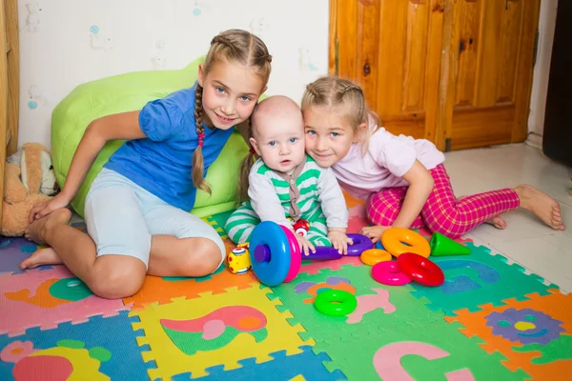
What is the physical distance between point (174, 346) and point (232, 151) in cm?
92

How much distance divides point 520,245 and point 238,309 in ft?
3.05

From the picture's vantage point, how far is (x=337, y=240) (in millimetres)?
1725

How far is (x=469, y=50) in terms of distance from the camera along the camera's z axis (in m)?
2.76

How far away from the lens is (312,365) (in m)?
1.21

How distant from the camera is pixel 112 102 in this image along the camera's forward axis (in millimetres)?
1970

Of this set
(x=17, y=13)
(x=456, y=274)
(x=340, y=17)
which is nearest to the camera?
(x=456, y=274)

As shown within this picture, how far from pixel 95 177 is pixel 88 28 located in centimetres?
66

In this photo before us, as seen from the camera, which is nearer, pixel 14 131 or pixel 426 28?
pixel 14 131

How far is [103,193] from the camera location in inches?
64.2

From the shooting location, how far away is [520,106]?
9.70ft

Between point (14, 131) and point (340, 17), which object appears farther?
point (340, 17)

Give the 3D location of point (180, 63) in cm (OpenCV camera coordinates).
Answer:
(-42, -51, 232)

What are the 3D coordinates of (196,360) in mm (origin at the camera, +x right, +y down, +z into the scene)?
(-188, 360, 1231)

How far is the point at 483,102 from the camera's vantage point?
2.86 metres

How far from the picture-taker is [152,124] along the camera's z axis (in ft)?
5.23

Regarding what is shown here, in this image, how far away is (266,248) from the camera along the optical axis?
1562 mm

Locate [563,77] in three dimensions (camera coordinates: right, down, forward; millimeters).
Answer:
(1159, -471, 2430)

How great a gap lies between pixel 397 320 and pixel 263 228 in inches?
16.7

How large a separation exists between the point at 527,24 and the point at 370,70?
0.86 m

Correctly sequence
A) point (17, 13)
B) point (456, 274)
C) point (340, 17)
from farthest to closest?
1. point (340, 17)
2. point (17, 13)
3. point (456, 274)

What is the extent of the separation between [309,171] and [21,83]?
3.78 ft
